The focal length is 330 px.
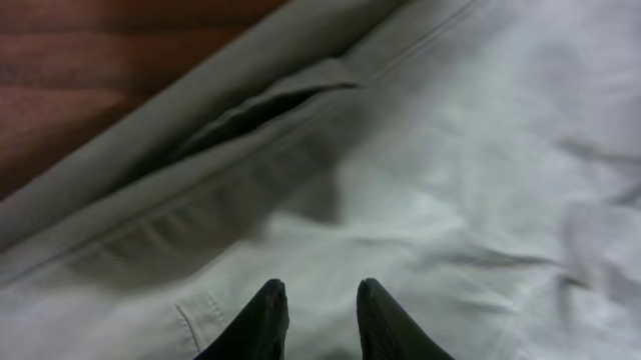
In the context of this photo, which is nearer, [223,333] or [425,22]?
[223,333]

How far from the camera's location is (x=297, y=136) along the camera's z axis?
121 mm

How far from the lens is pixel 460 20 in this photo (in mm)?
114

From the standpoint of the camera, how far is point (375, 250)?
5.63 inches

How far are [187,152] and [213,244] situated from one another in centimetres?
3.9

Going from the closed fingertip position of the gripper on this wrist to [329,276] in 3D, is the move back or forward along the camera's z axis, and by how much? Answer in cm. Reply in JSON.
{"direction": "forward", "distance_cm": 4.8}

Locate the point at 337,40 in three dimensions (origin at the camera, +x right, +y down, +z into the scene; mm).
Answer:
(5, -49, 113)

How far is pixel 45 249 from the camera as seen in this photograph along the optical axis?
0.390 ft

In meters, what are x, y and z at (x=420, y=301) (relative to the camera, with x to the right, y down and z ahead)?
(0.047, 0.059, 0.157)

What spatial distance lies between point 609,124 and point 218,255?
0.175 metres

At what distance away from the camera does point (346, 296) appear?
0.487 feet

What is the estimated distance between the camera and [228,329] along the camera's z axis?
0.209ft

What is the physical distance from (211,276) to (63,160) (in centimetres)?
6.9

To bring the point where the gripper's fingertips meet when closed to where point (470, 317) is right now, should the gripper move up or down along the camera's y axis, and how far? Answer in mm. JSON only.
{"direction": "down", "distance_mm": 37}

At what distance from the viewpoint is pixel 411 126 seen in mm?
126

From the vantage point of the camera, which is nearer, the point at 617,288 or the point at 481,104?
the point at 481,104

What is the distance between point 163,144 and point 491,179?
0.134m

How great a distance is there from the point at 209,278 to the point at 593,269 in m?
0.193

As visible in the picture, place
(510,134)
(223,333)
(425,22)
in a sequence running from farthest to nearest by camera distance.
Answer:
(510,134), (425,22), (223,333)

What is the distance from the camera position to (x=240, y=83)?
113 millimetres

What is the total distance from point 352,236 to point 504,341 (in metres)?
0.113

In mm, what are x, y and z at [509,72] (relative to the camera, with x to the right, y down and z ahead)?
(72, -42, 125)

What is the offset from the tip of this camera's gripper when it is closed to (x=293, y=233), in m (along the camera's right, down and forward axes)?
(-0.011, -0.012, 0.038)

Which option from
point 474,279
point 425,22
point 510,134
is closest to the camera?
point 425,22

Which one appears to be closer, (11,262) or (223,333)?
(223,333)

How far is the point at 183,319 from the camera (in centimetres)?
14.1

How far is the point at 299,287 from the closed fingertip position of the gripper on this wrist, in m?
0.050
